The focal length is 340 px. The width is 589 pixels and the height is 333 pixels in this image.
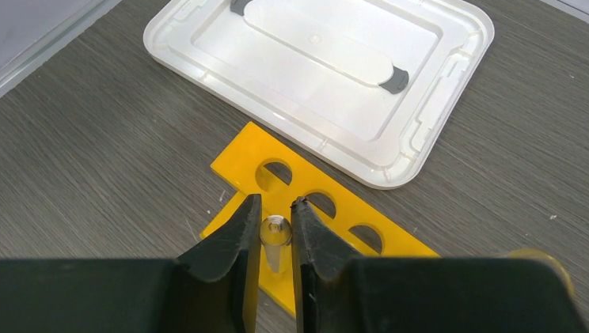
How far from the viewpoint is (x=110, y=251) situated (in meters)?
0.274

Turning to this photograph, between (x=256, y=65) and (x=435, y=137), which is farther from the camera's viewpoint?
(x=256, y=65)

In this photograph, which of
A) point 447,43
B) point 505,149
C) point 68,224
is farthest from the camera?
point 447,43

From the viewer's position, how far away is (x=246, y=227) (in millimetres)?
103

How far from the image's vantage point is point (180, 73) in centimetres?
32.4

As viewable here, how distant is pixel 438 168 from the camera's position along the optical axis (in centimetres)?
29.9

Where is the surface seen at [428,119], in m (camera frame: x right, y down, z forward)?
(0.119, -0.042, 0.308)

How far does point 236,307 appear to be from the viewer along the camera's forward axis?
6.6 cm

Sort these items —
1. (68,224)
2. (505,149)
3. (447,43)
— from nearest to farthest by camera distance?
(68,224) < (505,149) < (447,43)

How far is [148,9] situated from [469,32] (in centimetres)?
33.5

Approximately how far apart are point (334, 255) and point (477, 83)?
31.2 cm

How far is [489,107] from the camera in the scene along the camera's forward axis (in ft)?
1.047

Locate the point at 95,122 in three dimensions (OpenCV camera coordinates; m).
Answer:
(-0.189, -0.041, 0.316)

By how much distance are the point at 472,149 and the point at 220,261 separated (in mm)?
288

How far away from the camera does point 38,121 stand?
316 millimetres

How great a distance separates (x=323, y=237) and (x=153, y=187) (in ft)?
0.775

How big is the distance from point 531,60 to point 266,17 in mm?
266

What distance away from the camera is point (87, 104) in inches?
12.70

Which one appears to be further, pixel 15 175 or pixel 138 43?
pixel 138 43

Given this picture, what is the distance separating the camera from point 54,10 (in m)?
0.390

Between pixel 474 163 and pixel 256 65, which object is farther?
pixel 256 65

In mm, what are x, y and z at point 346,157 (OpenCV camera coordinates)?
(44, -8, 299)

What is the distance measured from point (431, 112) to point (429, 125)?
1.3 cm
